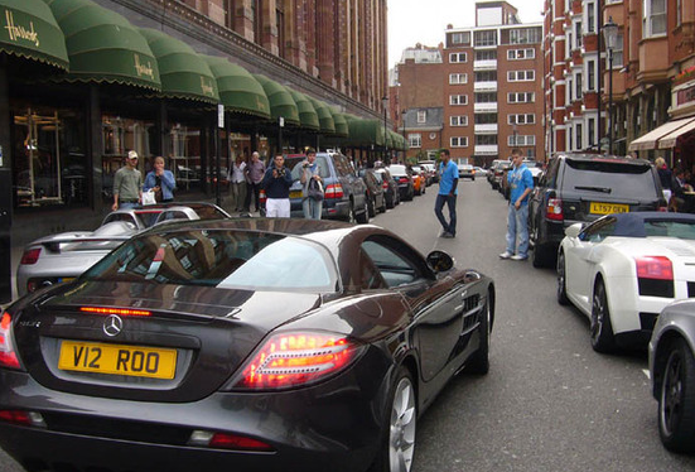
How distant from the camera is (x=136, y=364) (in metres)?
3.21

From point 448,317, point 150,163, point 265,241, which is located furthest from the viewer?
point 150,163

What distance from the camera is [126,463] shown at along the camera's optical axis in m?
3.12

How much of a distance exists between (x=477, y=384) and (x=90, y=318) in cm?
355

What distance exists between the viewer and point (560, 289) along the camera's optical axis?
31.3ft

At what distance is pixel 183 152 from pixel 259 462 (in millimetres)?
23311

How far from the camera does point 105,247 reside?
8.40m

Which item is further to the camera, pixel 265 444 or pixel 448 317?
pixel 448 317

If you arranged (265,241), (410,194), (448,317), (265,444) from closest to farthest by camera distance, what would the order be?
(265,444) → (265,241) → (448,317) → (410,194)

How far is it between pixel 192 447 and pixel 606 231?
6.05 m

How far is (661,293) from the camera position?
6.27 metres

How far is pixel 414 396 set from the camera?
13.4 ft

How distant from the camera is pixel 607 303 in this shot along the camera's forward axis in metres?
6.76

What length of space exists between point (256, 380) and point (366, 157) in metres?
67.6

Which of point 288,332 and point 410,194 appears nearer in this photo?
point 288,332

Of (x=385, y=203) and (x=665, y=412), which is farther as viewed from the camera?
(x=385, y=203)

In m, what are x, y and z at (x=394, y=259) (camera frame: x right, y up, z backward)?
(0.32, -0.16, -5.18)

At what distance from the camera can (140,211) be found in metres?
10.0

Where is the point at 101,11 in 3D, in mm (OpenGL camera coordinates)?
(-4930, 4486, -15173)

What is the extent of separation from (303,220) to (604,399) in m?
2.68

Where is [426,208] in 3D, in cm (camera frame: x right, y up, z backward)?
(301, 103, -2896)

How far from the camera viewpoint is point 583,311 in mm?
8036

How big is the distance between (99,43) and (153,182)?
124 inches
